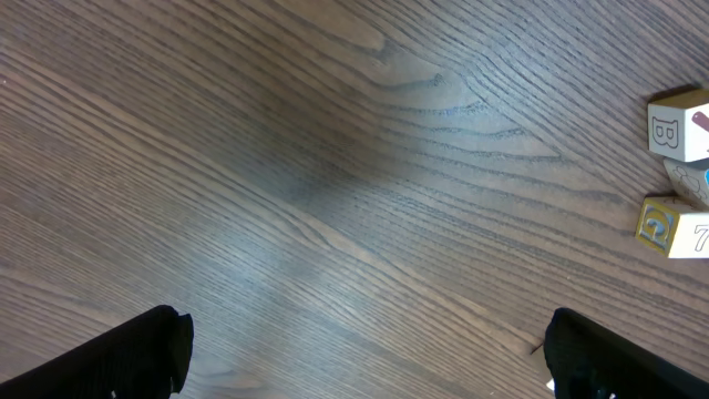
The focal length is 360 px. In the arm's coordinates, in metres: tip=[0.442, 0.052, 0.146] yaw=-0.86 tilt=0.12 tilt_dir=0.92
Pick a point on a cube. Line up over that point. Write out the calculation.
Cube: at (678, 114)
Going straight down, the gripper lands at: (360, 174)
Gap right in the picture ≈ 0.172 m
Gap up in the picture ≈ 0.045 m
Picture right, in the arm's axes = (cos(yaw), sin(yaw)) = (cos(-0.86), sin(-0.86)) = (0.652, -0.758)
Picture up, in the arm's axes = (-sin(yaw), cos(yaw)) = (0.758, 0.652)
Move = gap right × picture right + gap up × picture up = 0.172 × (0.652, -0.758) + 0.045 × (0.758, 0.652) = (0.146, -0.101) m
Goal = tip + move = (0.442, 0.052) + (0.146, -0.101) = (0.588, -0.049) m
Length of the move = √(0.146² + (-0.101)²) = 0.178 m
Lined up to begin with (within 0.02 m)? 0.178 ≥ 0.02, so no
